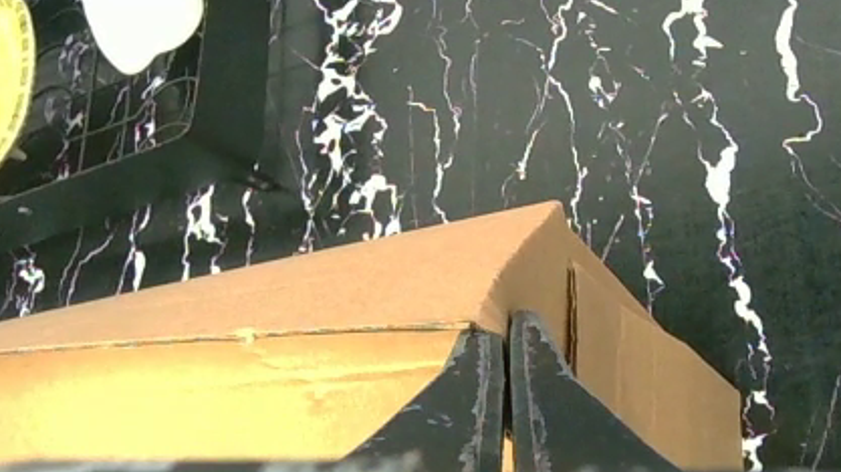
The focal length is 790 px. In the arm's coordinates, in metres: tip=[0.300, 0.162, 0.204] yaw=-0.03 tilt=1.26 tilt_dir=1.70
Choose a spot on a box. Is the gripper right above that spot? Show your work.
Box: at (281, 360)
Where the gripper would land: (507, 331)
Error right in the image ≈ -0.073 m
Error up in the image ≈ 0.004 m
Image right, in the arm's axes = (cos(yaw), sin(yaw)) = (cos(-0.03), sin(-0.03)) = (1.000, -0.030)
Image up, in the arm's axes = (-sin(yaw), cos(yaw)) = (0.030, 1.000)
Move = error right × image right + error up × image up = -0.073 × (1.000, -0.030) + 0.004 × (0.030, 1.000) = (-0.073, 0.006) m
New position = tip + move = (0.300, 0.162) + (-0.073, 0.006) = (0.227, 0.168) m
Distance to move = √((-0.073)² + 0.006²) = 0.073 m
Lined up (within 0.02 m)? 0.073 ≥ 0.02, so no
